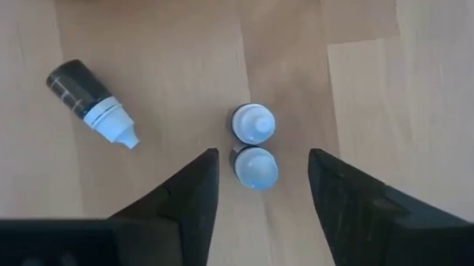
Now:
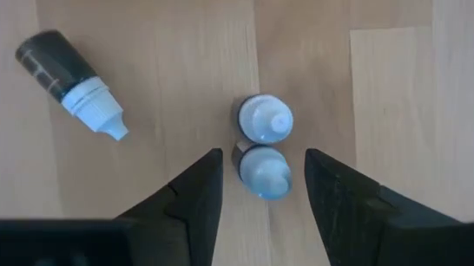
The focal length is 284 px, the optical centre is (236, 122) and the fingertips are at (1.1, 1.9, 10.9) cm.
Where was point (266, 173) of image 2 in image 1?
[255, 168]
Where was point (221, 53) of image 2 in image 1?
[216, 71]
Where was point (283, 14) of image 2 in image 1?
[267, 35]
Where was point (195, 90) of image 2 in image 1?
[195, 103]
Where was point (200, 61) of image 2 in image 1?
[197, 78]
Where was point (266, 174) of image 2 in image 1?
[255, 169]
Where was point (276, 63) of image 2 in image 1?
[263, 77]
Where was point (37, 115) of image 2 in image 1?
[63, 131]
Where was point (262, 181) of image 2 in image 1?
[252, 175]
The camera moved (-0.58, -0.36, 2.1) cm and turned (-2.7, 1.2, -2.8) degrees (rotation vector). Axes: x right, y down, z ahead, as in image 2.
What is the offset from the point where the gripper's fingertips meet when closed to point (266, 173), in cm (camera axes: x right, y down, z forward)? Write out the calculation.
In image 1: (255, 168)
Lens distortion: small
Corrected for the turn = (255, 168) rotated by (2.7, -1.2, 2.8) degrees = (247, 155)
Disparity in x = 247 - 266 = -19 px
Pixels from centre = 247 - 236 = 11 px
Depth = (focal length × move right - pixels from centre × move ahead) / disparity = (284 × (-0.58) - 11 × 2.1) / (-19) = (-164.72 - 23.1) / (-19) = -187.82 / (-19) = 9.9 cm
Right of the camera = (x - centre x) × depth / focal length = (266 - 236) × 9.9 / 284 = 1.0 cm
Down from the camera = (y - centre y) × depth / focal length = (173 - 122) × 9.9 / 284 = 1.8 cm
Offset = (right, down, depth) - fingertips = (1.0, 1.8, 9.9) - (1.1, 1.9, 10.9) = (-0.1, -0.1, -1.0) cm
Would closing now pinch that exact spot? yes
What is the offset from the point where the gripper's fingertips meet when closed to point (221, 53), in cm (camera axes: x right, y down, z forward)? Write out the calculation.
In image 1: (216, 71)
Lens distortion: small
Corrected for the turn = (216, 71) rotated by (2.7, -1.2, 2.8) degrees = (213, 56)
Disparity in x = 213 - 221 = -8 px, too small to triangulate
Estimated depth ≈ 13.1 cm
Right of the camera = (x - centre x) × depth / focal length = (221 - 236) × 13.1 / 284 = -0.7 cm
Down from the camera = (y - centre y) × depth / focal length = (53 - 122) × 13.1 / 284 = -3.2 cm
Offset = (right, down, depth) - fingertips = (-0.7, -3.2, 13.1) - (1.1, 1.9, 10.9) = (-1.8, -5.1, 2.2) cm
Would closing now pinch that exact spot? no
